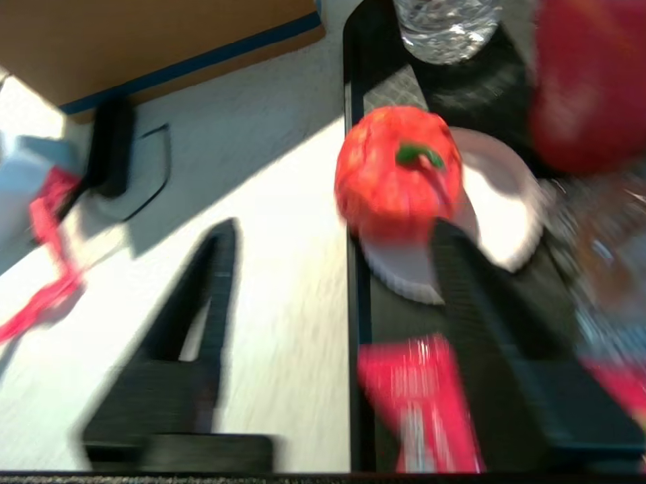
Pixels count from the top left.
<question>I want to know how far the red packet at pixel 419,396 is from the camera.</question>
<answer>~9.0 in</answer>
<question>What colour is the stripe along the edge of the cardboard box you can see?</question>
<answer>The stripe is dark blue.</answer>
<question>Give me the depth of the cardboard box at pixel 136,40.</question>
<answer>~14.3 in</answer>
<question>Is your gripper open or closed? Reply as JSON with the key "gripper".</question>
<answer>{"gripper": "open"}</answer>
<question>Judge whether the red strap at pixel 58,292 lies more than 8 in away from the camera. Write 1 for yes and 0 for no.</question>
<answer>1</answer>
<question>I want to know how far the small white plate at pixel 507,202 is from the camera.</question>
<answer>~10.7 in</answer>
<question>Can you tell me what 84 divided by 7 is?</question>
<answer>It's 12.</answer>
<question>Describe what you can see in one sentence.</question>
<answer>My gripper is above a pale surface and a dark tray that holds a tomato-like object, a small white dish and some packets, with a cardboard box nearby.</answer>
